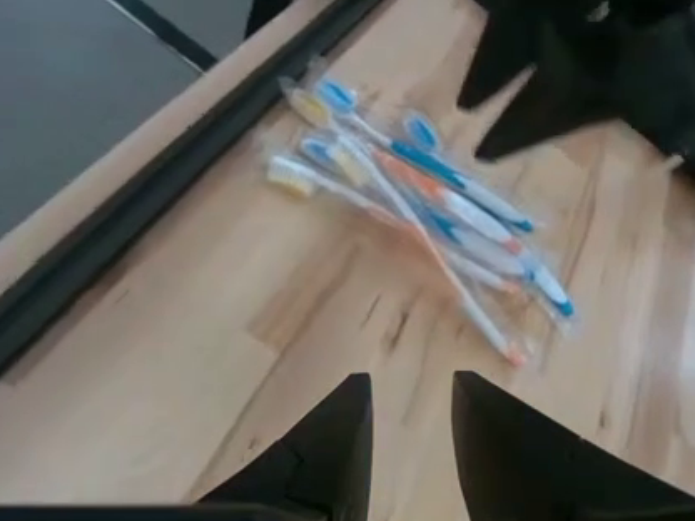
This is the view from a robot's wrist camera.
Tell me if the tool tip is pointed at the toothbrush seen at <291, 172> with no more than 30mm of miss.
no
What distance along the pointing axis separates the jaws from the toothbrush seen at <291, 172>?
About 9.7in.
